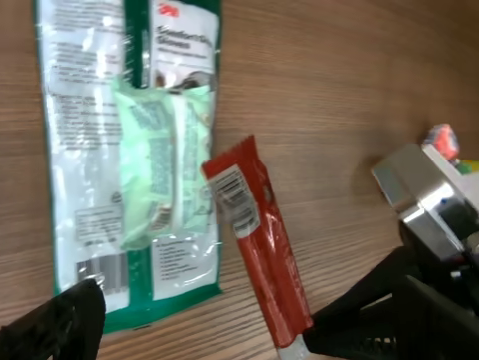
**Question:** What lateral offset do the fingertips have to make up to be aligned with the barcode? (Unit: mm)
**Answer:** left 5 mm

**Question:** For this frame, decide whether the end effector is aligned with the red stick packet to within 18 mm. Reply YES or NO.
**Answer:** NO

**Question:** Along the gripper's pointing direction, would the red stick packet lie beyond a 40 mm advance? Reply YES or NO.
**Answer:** YES

